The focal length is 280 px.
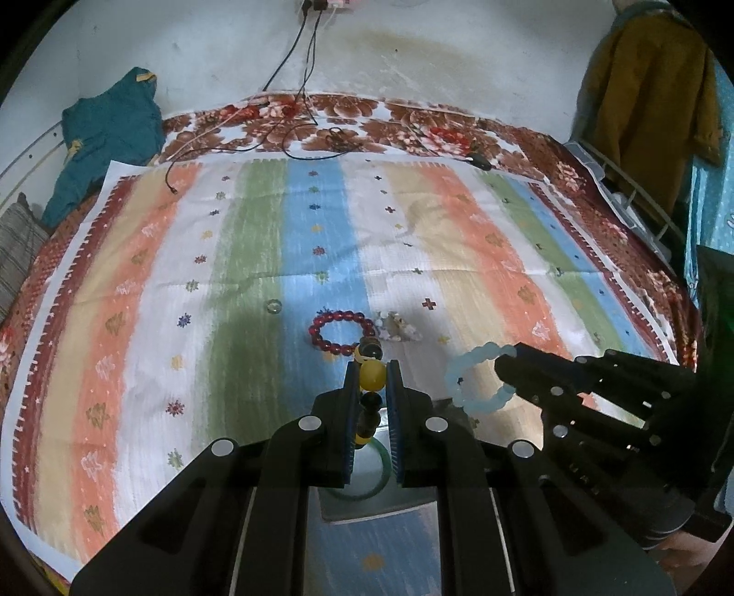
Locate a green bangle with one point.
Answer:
(367, 472)

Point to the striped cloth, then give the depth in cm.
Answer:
[230, 274], 36.8 cm

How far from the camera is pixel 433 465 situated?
2.61 inches

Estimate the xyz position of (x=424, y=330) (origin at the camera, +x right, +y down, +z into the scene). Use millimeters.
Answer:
(68, 37, 363)

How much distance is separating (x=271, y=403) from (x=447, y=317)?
0.252m

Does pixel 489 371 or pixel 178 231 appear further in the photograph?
pixel 178 231

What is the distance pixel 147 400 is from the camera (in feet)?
0.770

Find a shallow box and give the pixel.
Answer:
(413,504)

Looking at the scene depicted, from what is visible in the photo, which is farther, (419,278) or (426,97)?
(426,97)

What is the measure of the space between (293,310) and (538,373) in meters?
0.294

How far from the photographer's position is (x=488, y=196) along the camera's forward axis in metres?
0.631

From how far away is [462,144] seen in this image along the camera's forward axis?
78.7cm

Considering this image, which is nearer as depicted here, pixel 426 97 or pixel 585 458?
pixel 585 458

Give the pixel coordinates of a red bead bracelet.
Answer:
(341, 330)

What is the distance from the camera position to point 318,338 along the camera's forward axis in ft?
1.098

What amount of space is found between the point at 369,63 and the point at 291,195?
651 millimetres

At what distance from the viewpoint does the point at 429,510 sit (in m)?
0.222

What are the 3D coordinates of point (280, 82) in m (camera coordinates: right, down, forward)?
(-0.307, -0.741, 0.700)

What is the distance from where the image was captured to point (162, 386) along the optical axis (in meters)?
0.251

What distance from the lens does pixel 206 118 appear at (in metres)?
0.646

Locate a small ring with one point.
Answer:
[274,306]

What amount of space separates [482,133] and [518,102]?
0.303 m
